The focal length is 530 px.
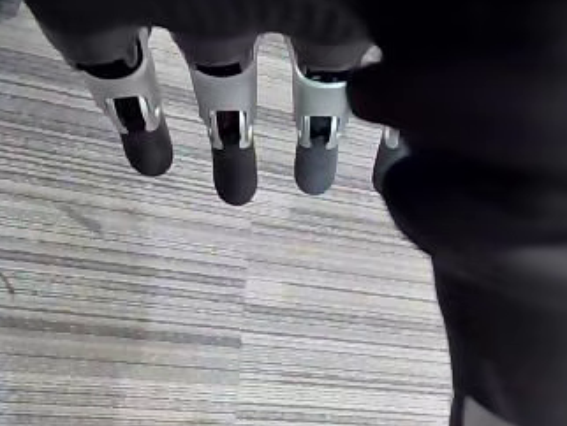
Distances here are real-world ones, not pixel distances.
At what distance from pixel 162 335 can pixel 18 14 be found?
1.188 feet

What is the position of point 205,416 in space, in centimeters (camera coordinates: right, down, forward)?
(-8.2, 21.4, 54.2)

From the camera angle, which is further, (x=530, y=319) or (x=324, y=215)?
(x=324, y=215)

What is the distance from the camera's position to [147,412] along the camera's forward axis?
1.725ft

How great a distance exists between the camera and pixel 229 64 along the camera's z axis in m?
0.151

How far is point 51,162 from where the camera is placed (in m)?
0.553

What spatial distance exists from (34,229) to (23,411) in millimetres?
174

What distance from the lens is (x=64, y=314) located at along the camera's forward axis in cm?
52.4

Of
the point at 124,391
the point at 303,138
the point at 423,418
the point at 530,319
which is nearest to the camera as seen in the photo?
the point at 530,319

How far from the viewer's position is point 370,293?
0.637 metres

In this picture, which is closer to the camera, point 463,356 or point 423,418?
point 463,356

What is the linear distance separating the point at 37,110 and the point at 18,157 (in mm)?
54

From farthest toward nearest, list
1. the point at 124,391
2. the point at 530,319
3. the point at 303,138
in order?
the point at 124,391 > the point at 303,138 > the point at 530,319

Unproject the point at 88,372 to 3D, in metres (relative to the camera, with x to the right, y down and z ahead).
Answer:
(-0.191, 0.158, 0.518)

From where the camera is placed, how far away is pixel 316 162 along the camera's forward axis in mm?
184

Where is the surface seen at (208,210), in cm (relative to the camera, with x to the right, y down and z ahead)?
(-8.2, -0.1, 59.4)

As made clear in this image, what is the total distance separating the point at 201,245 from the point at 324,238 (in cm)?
14.9

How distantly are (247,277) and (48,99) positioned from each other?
276 mm

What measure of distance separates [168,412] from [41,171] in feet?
0.906

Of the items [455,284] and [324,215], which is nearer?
[455,284]

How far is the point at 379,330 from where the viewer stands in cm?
63.0

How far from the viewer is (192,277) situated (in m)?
0.572

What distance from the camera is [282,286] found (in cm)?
60.3
